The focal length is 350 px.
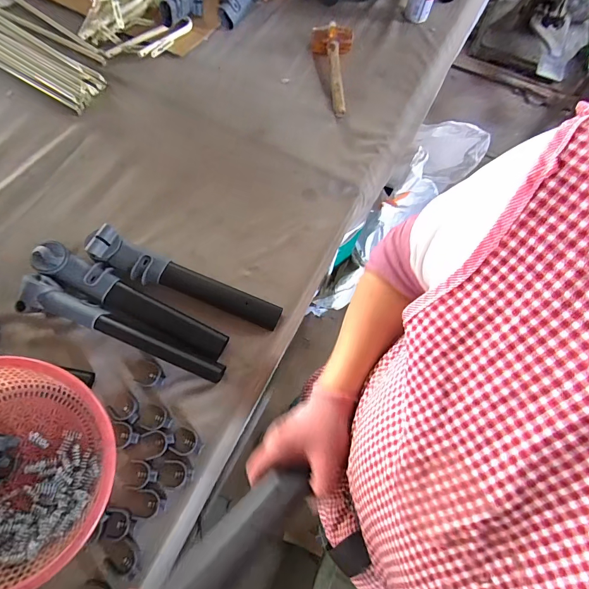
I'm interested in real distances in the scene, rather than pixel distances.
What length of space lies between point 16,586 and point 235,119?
87.8 centimetres

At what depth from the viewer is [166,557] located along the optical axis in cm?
50.7

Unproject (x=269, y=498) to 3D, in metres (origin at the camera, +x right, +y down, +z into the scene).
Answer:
(-0.026, 0.208, 0.357)

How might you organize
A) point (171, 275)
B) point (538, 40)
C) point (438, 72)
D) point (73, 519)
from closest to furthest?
point (73, 519), point (171, 275), point (438, 72), point (538, 40)

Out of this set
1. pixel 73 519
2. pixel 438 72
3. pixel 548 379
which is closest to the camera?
pixel 548 379

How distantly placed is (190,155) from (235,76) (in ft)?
0.835

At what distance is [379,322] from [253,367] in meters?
0.305

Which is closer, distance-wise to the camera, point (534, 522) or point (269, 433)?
point (534, 522)

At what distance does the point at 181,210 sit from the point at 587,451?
2.414 feet

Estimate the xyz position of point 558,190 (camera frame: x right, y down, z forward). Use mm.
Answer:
(137, -54, 187)

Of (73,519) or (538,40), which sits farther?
(538,40)

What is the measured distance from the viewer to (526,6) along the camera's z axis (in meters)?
2.077

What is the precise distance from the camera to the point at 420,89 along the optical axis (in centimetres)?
92.6

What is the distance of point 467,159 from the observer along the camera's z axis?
1.062 meters

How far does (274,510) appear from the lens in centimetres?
35.5

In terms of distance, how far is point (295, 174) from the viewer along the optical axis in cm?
76.8

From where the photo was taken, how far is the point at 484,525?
19.3 centimetres

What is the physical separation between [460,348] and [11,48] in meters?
1.215

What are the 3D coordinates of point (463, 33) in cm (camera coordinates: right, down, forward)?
(49.8, -77.1, 105.9)

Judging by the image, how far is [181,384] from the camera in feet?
1.983

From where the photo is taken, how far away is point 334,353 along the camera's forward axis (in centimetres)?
41.2

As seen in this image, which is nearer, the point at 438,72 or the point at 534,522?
the point at 534,522

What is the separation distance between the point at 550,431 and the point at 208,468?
515mm
